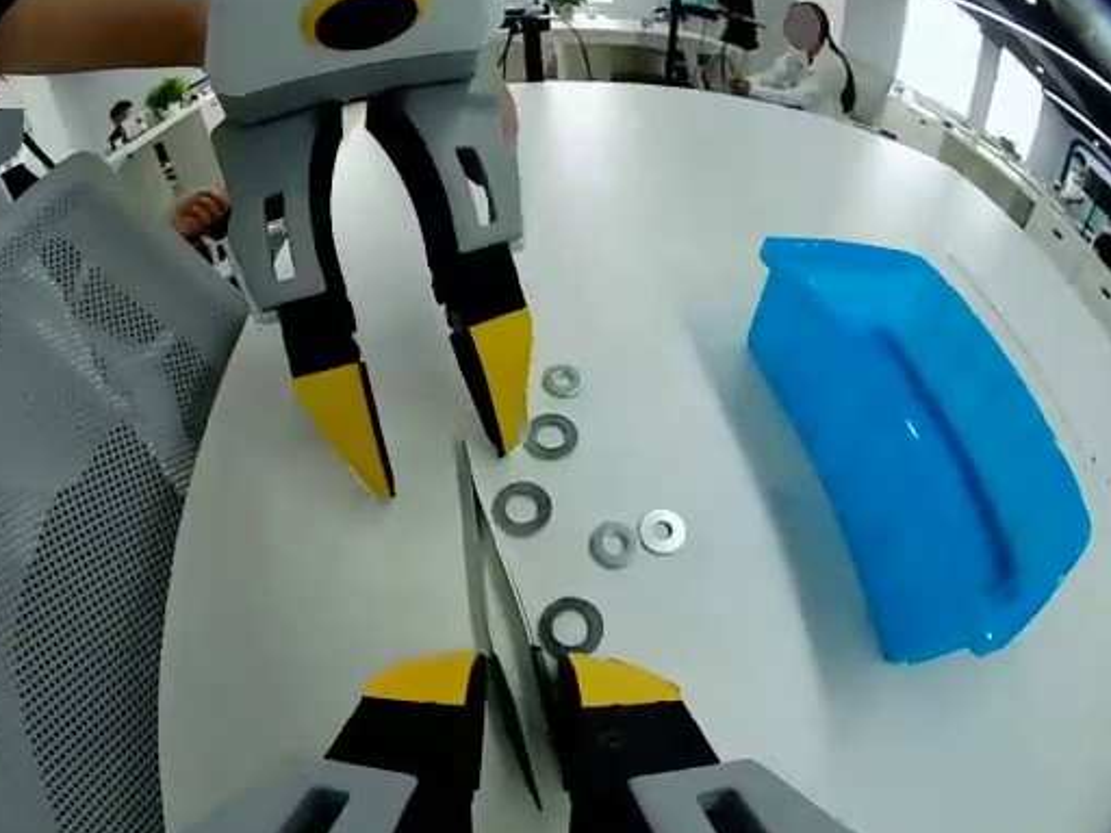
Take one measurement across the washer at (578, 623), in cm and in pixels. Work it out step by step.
True size ≈ 1.9 cm
Edges: (538, 632), (602, 619)
Size in the image = √((602 - 538)² + (632 - 619)²) = 65 px
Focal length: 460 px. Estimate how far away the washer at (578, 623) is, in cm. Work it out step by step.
Depth = focal length × true size / size in the image = 460 × 1.9 / 65 = 13.4 cm
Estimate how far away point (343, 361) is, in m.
0.123
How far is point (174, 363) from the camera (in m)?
0.192
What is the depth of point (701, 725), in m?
0.110
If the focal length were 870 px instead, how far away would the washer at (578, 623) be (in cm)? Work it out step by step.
Depth = focal length × true size / size in the image = 870 × 1.9 / 65 = 25.4 cm
